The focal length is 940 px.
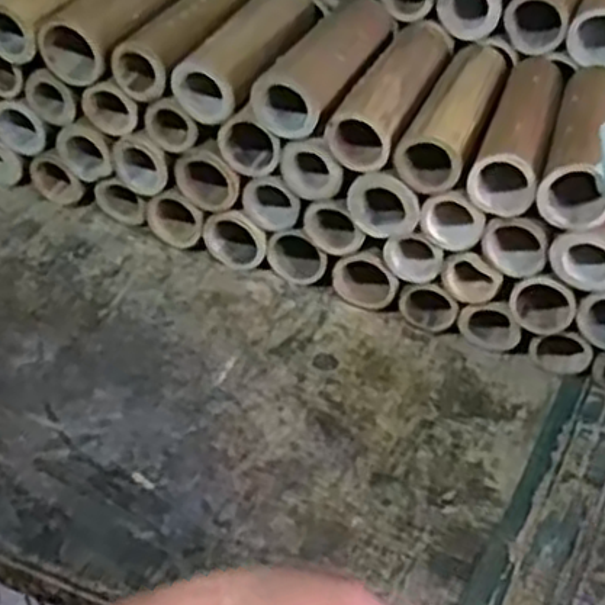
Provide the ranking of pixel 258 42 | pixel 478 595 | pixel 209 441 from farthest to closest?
pixel 258 42 > pixel 209 441 > pixel 478 595

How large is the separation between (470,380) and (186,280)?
0.26 meters

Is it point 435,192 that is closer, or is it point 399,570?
point 399,570

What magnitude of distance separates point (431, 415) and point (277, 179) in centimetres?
22.9

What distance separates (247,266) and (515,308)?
0.24m

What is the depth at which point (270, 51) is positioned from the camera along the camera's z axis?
0.76m

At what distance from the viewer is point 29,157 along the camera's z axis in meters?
0.88

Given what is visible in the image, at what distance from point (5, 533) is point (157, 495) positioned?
0.10 m

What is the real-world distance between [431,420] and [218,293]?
0.22m

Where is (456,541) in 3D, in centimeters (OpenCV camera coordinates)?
(10.5, 16.4, 64.3)

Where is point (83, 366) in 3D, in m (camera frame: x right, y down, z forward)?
(-0.171, 0.050, 0.743)

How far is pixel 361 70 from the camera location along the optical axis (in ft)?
2.48

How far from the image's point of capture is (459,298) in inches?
30.14

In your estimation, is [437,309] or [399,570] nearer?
[399,570]

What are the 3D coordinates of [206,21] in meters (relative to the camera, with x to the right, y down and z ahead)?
(-0.082, -0.241, 0.798)

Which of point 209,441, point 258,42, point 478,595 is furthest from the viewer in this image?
point 258,42

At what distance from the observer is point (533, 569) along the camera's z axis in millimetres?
619

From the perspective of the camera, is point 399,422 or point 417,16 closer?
point 399,422

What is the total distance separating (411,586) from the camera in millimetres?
615

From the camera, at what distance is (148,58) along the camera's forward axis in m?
0.75

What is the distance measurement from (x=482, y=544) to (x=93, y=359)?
329mm

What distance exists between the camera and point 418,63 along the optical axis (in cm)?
77.5

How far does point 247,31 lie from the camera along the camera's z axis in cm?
78.8
